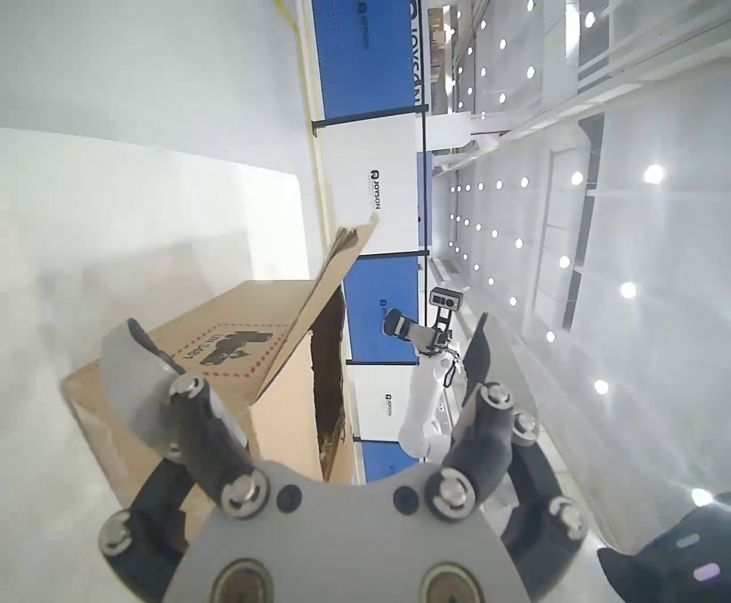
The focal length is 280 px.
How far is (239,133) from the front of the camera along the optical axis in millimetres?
1439

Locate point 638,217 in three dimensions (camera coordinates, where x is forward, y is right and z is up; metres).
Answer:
(4.027, 4.610, 1.421)

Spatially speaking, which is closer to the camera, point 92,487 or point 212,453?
point 212,453

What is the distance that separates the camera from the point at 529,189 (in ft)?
20.15

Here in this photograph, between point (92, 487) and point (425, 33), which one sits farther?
point (425, 33)

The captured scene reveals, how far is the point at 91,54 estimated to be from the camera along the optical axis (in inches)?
26.35

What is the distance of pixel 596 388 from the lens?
16.082 ft

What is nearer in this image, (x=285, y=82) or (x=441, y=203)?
(x=285, y=82)

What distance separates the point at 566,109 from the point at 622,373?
468.1 centimetres

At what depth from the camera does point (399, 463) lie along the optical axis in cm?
388.2

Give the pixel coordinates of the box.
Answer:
(274,371)

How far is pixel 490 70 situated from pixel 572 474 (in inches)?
335.24

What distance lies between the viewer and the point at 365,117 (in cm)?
263.2

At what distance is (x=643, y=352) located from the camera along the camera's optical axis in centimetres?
406.1

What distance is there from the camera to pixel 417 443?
0.75 meters

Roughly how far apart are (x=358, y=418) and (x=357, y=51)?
4305 mm

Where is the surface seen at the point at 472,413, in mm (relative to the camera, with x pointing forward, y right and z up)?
(79, 36, -31)

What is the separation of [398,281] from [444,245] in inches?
232.33
